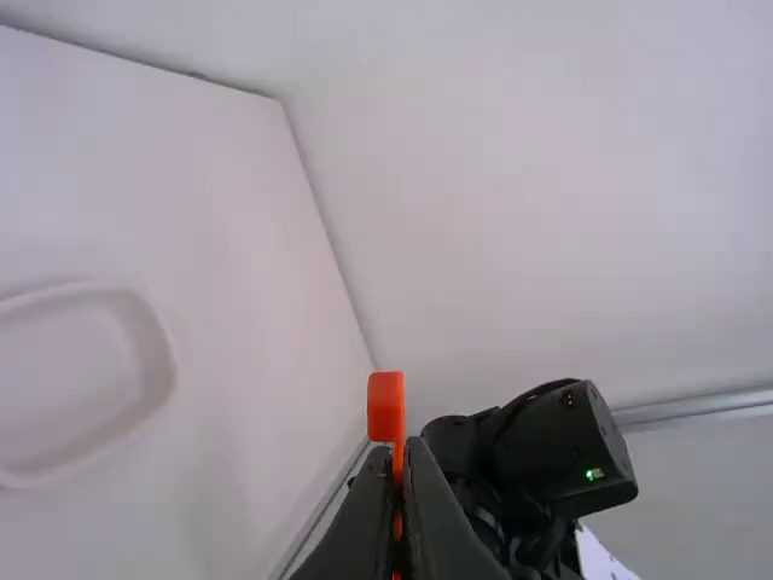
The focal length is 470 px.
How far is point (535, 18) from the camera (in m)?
0.767
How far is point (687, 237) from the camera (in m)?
0.773
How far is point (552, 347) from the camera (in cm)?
89.1
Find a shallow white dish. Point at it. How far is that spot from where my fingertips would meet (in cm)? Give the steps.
Where the fingertips would meet: at (399, 465), depth ~ 9.5 cm
Shallow white dish: at (87, 361), depth ~ 44.1 cm
Forward = object depth - fingertip depth = 44.1 - 9.5 = 34.6 cm
Right of the fingertips ~ -29.3 cm
Down from the fingertips ~ 2.9 cm
Straight-line distance = sqrt(forward**2 + right**2 + down**2) = sqrt(34.6**2 + (-29.3)**2 + 2.9**2) = 45.4 cm
